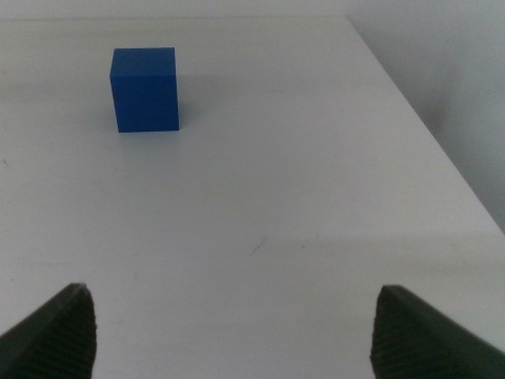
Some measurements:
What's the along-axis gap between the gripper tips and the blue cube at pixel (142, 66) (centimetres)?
28.8 centimetres

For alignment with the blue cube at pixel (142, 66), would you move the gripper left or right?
left

